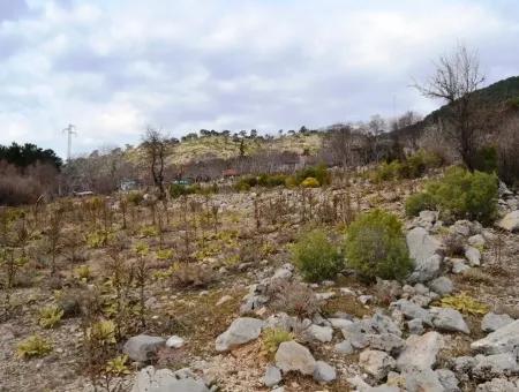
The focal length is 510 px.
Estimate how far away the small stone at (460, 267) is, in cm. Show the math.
Opposite edges: (451, 266), (470, 267)
Real size ≈ 25.6 cm
Apparent size = √((470 - 451)² + (267 - 266)²) = 19 px
Depth = focal length × real size / apparent size = 510 × 25.6 / 19 = 687.2 cm
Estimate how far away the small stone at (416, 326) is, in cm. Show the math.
Opposite edges: (407, 326), (423, 326)
Real size ≈ 16.6 cm
Apparent size = 423 - 407 = 16 px
Depth = focal length × real size / apparent size = 510 × 16.6 / 16 = 529.1 cm
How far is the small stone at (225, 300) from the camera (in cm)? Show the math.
Opposite edges: (215, 305), (232, 296)
Real size ≈ 22.5 cm
Apparent size = √((232 - 215)² + (305 - 296)²) = 19 px
Depth = focal length × real size / apparent size = 510 × 22.5 / 19 = 603.9 cm
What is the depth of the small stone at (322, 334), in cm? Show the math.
Opposite edges: (307, 330), (332, 333)
Real size ≈ 24.0 cm
Apparent size = √((332 - 307)² + (333 - 330)²) = 25 px
Depth = focal length × real size / apparent size = 510 × 24.0 / 25 = 489.6 cm
